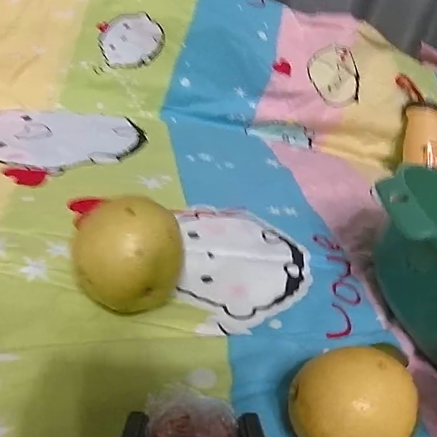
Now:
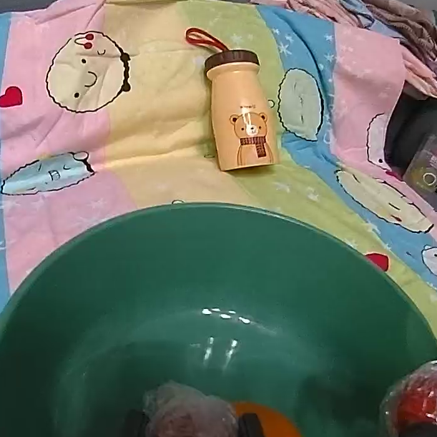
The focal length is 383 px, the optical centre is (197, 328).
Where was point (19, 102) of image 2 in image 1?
[288, 73]
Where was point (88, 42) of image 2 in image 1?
[343, 55]
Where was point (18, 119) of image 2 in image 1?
[284, 85]
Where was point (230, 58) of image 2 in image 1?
[425, 105]
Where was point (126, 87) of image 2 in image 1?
[355, 98]
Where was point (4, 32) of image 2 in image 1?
[278, 17]
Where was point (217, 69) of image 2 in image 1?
[415, 110]
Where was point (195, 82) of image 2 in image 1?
[395, 114]
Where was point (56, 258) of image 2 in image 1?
[408, 166]
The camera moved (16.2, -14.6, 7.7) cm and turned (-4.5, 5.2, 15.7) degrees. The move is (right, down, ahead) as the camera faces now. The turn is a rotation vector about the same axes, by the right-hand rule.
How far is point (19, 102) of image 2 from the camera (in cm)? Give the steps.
In image 1: (288, 73)
Lens distortion: too large to triangulate
Depth by eye ≈ 30.5 cm
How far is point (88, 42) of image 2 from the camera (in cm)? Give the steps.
In image 1: (343, 55)
Lens distortion: too large to triangulate
Depth by eye ≈ 30.0 cm
